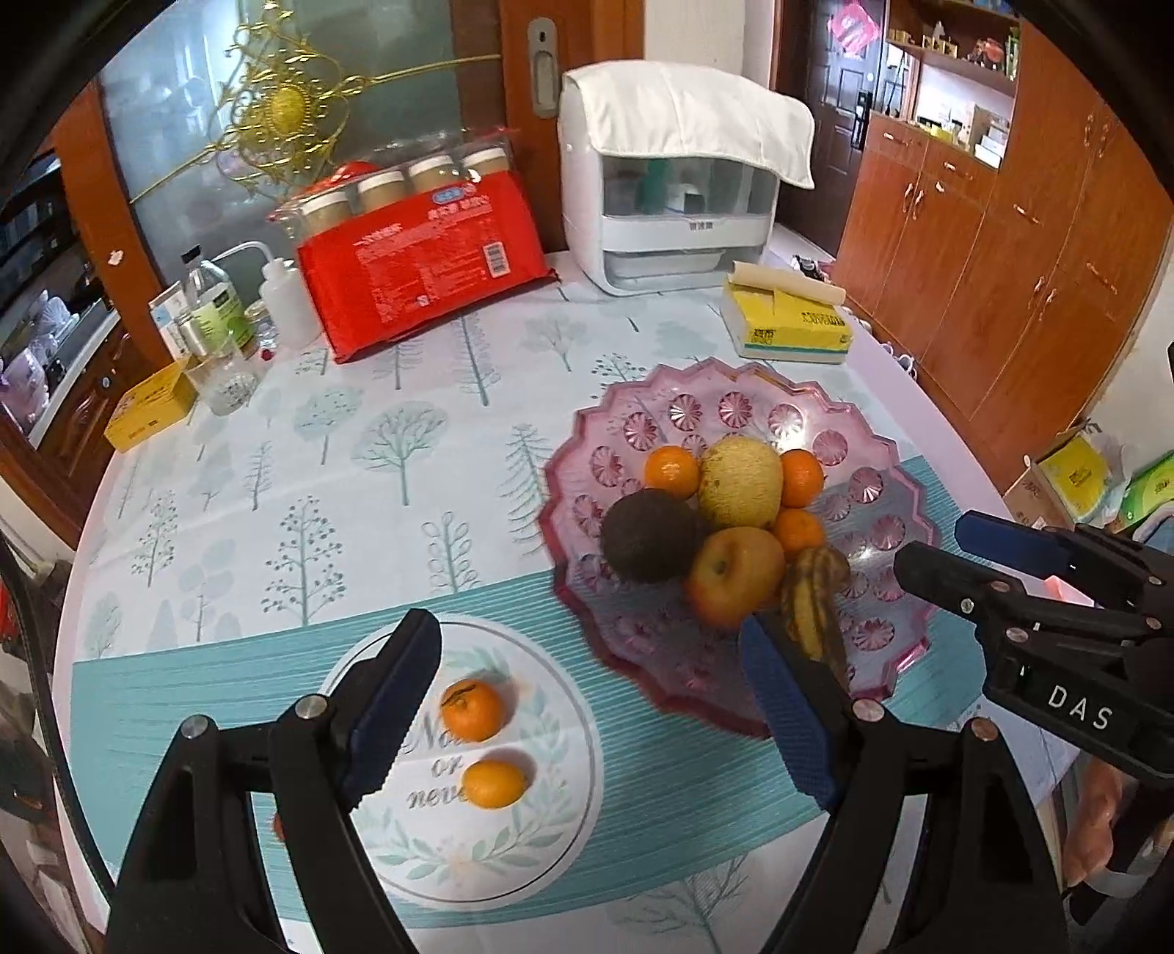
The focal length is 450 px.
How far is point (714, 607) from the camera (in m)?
0.245
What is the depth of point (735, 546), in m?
0.250
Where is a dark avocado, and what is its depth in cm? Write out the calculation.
Pixel: (650, 536)
Opposite edges: (604, 515), (693, 560)
Size in the image = √((693 - 604)² + (560 - 515)²) = 100 px
Real size ≈ 6.0 cm
Distance from the camera = focal length × real size / size in the image = 450 × 6.0 / 100 = 27.0 cm
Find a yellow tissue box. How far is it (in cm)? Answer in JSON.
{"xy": [789, 323], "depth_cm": 41.6}
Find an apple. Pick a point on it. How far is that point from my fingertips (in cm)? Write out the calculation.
Where the fingertips would meet: pixel (583, 615), depth ≈ 13.1 cm
Apple: pixel (734, 573), depth ≈ 24.2 cm
Ahead = object depth - fingertip depth = 24.2 - 13.1 = 11.1 cm
Right of the fingertips ≈ 8.5 cm
Down from the fingertips ≈ 0.8 cm
Distance = √(ahead² + right² + down²) = √(11.1² + 8.5² + 0.8²) = 14.0 cm
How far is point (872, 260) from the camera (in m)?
1.555
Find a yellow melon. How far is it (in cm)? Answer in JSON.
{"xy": [739, 481], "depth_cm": 27.8}
